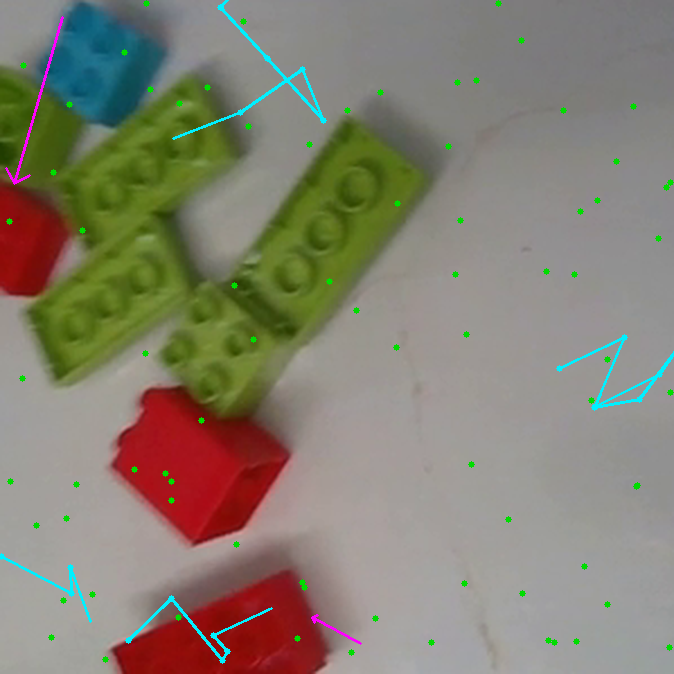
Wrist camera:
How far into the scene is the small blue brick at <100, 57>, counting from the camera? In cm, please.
Approx. 28.7 centimeters
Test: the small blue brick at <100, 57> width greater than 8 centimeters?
No
